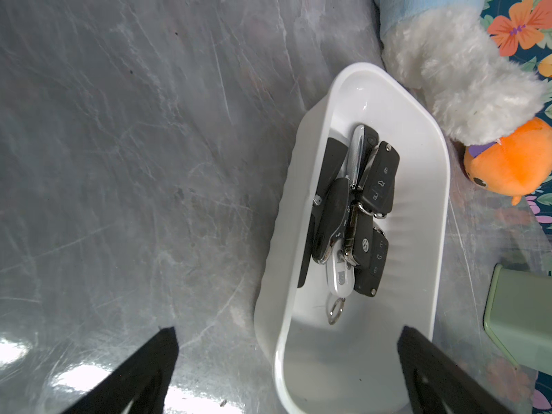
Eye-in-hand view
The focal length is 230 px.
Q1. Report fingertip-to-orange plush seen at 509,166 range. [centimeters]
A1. Roughly 38.5 cm

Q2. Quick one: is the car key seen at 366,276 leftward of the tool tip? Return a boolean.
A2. False

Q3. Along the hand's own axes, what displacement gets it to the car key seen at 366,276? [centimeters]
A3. Right by 7.5 cm, then down by 7.7 cm, then forward by 11.9 cm

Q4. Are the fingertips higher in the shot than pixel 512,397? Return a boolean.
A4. True

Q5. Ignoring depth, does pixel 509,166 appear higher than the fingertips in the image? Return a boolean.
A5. True

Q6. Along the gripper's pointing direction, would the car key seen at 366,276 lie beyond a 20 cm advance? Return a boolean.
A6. False

